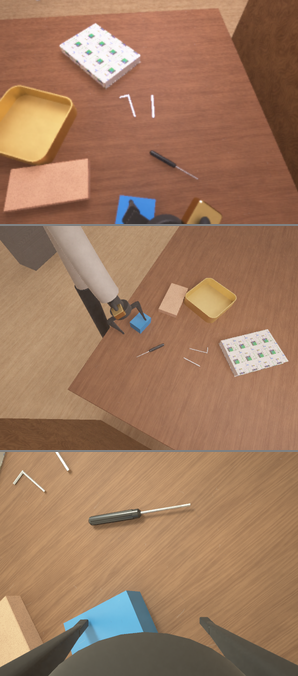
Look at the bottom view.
From where the camera stands, is the screwdriver at (125, 515) or pixel (39, 585) closer?

the screwdriver at (125, 515)

From where the camera stands, is the hex key at (30, 478) or pixel (243, 506) closer?

pixel (243, 506)

From where the camera stands, is the block at (113, 620) or pixel (97, 527) closer?

the block at (113, 620)

